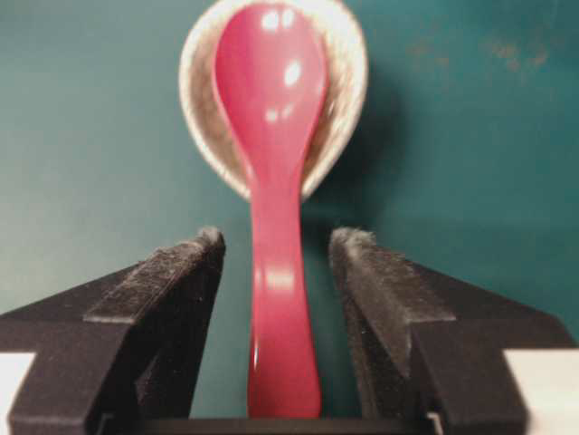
Input: In this picture, how far from the camera is the spoon @ x=277, y=180?
A) 0.127 meters
B) 0.179 meters
Output: B)
Input: Say which is nearer to the lens: the spot at pixel x=363, y=207 or the spot at pixel x=71, y=89.
A) the spot at pixel x=363, y=207
B) the spot at pixel x=71, y=89
Output: A)
Input: In the actual world, the spoon @ x=277, y=180 is how far from the spot at pixel x=85, y=217?
A) 0.136 meters
B) 0.071 meters
Output: B)
Input: Let me know the depth of the spot at pixel x=528, y=59.
A) 0.412 meters
B) 1.541 meters
C) 0.213 meters
D) 0.797 meters
Output: C)
Input: How far is the spot at pixel x=70, y=43 to the spot at pixel x=71, y=89?
A) 0.025 meters
B) 0.014 meters
C) 0.043 meters
Output: A)
Input: Estimate how far from the lens the spot at pixel x=85, y=217 is.
A) 0.095 meters
B) 0.202 meters
C) 0.045 meters
D) 0.430 meters
Output: B)
Input: What's farther from the viewpoint: the spot at pixel x=420, y=24 or the spot at pixel x=337, y=225?
A) the spot at pixel x=420, y=24
B) the spot at pixel x=337, y=225
Output: A)
Input: How far away from the viewer does the spot at pixel x=70, y=43 sit?
A) 0.484 meters
B) 0.240 meters
C) 0.979 meters
Output: B)
